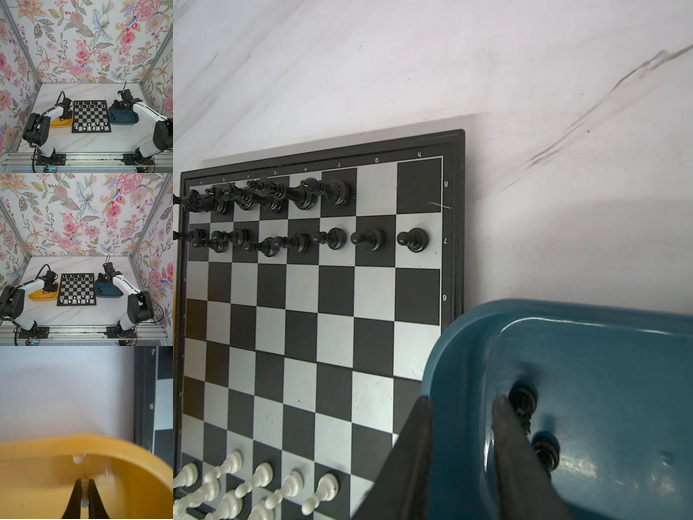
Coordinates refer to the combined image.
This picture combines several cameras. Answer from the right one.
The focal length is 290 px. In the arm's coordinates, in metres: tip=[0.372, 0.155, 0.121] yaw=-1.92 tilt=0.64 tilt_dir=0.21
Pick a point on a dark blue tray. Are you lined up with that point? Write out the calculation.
Dark blue tray: at (685, 406)
Where the gripper would land, going straight down: (514, 338)
Offset right in the picture: about 0.092 m
Offset up in the picture: about -0.028 m
Picture right, in the arm's axes = (cos(yaw), sin(yaw)) = (cos(-1.92), sin(-1.92)) = (-0.342, -0.940)
Picture up, in the arm's axes = (-sin(yaw), cos(yaw)) = (0.940, -0.342)
Move = offset right * picture right + offset up * picture up = 0.092 * (-0.342, -0.940) + (-0.028) * (0.940, -0.342) = (-0.058, -0.077) m
Target = tip + move = (0.372, 0.155) + (-0.058, -0.077) = (0.314, 0.078) m
Length of the move = sqrt((-0.058)^2 + (-0.077)^2) = 0.096 m
Lined up (within 0.02 m)? 0.096 >= 0.02, so no
